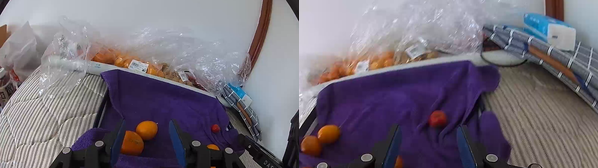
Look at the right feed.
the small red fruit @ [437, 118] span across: 2.4 cm
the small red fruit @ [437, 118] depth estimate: 19.6 cm
